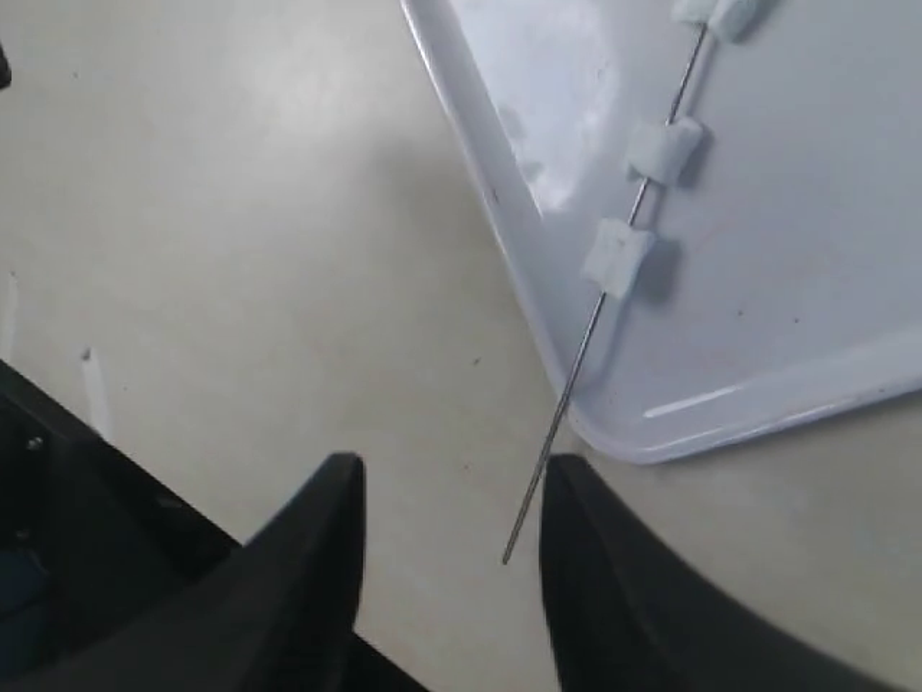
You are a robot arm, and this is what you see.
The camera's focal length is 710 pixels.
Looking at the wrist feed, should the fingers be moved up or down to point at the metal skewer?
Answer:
Up.
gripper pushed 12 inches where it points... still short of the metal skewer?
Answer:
Nope.
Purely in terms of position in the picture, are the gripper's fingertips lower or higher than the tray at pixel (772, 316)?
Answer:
Lower.
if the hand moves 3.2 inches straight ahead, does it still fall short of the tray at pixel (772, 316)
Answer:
Yep.
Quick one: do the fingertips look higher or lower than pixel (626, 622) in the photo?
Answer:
Higher.
